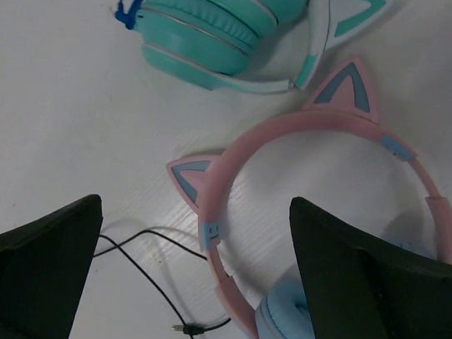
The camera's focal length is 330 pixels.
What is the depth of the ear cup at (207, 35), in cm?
22.3
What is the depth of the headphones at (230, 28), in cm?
23.2
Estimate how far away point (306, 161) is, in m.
0.27
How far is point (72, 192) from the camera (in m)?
0.34
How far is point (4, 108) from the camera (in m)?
0.36
